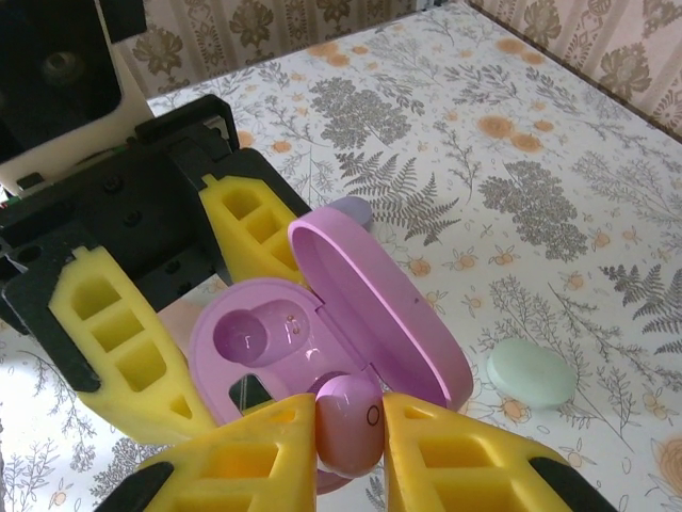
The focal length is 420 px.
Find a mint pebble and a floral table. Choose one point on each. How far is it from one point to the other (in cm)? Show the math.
Mint pebble: pixel (530, 373), depth ≈ 29.6 cm
Floral table: pixel (554, 160), depth ≈ 45.1 cm
Offset in the image plane ≈ 21.2 cm
Depth offset = 45.1 - 29.6 = 15.5 cm
Distance = √(offset in the image plane² + depth offset²) = √(21.2² + 15.5²) = 26.3 cm
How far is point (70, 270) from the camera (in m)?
0.11
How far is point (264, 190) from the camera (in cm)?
13.4
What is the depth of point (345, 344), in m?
0.11
